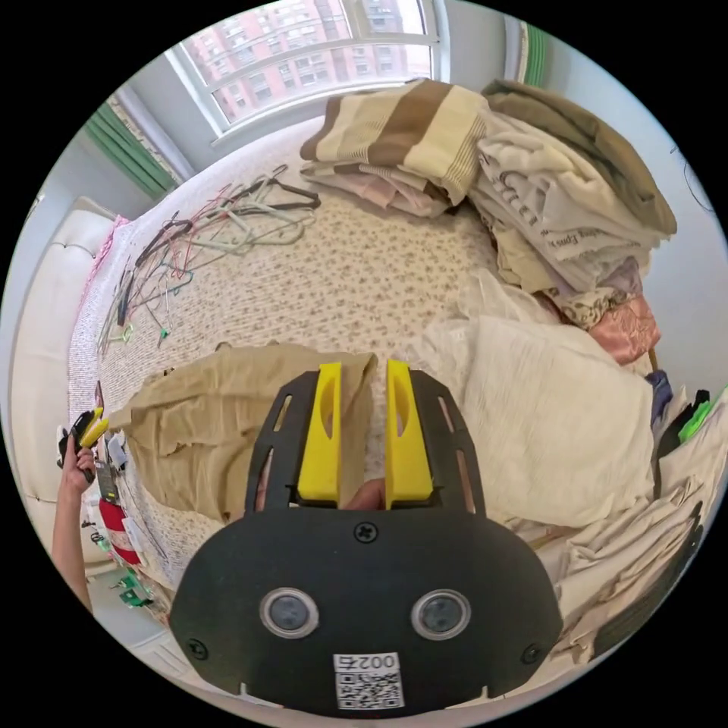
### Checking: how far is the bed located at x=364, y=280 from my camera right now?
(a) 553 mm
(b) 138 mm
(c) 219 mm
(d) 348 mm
(d) 348 mm

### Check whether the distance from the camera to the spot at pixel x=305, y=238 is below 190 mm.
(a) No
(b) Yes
(a) No

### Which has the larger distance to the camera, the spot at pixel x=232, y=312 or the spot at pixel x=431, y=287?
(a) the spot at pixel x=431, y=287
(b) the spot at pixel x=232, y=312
(b) the spot at pixel x=232, y=312

